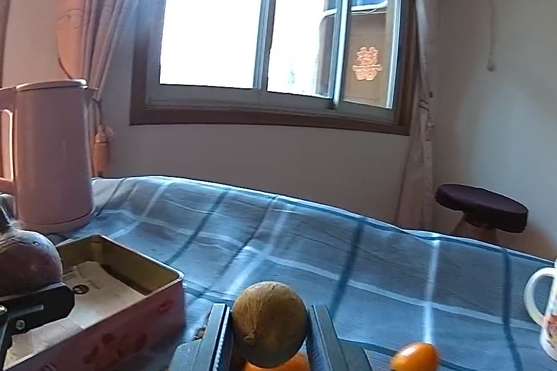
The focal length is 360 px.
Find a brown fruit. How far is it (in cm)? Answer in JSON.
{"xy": [269, 313], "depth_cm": 10.4}
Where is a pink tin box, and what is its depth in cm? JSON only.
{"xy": [105, 326], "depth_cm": 23.3}
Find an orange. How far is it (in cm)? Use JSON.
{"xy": [413, 365], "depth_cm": 24.8}
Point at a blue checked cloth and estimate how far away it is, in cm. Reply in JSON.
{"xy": [464, 295], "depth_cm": 36.8}
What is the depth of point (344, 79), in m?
1.842
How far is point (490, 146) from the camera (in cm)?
205.1
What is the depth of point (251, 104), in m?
1.547
